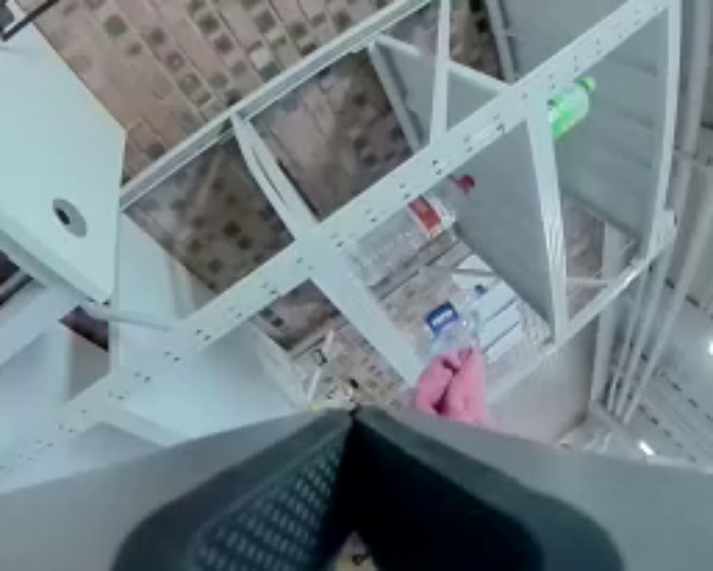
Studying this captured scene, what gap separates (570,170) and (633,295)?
2.05 metres

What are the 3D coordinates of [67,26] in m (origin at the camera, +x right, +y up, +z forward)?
(-0.674, 0.568, 0.728)

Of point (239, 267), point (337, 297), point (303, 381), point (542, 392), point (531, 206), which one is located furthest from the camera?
point (542, 392)

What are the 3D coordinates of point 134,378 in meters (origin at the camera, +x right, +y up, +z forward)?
(-0.349, -0.157, 0.633)

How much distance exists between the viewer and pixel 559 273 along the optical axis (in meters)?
1.02

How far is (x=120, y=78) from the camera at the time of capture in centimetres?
86.2

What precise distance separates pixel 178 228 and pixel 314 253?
30.39 inches

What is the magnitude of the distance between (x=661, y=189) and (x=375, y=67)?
3.074ft

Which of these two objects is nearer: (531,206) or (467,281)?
(531,206)

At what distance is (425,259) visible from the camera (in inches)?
66.79

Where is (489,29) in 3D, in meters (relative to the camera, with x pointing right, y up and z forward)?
(0.459, 0.850, 1.204)

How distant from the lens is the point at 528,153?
0.70 m

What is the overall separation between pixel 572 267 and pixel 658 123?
1.53 m

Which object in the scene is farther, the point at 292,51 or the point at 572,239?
the point at 572,239

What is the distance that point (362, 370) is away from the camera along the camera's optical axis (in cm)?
181.0

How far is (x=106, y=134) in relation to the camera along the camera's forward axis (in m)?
0.82

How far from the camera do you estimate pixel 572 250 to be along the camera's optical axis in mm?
2199

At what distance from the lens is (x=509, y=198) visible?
3.072 feet

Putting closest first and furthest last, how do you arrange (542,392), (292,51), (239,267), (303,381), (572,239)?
(292,51) → (239,267) → (303,381) → (572,239) → (542,392)

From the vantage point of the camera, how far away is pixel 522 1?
1008 millimetres

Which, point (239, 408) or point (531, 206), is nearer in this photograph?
point (531, 206)

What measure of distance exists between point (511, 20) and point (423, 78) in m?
0.49

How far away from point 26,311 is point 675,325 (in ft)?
14.42
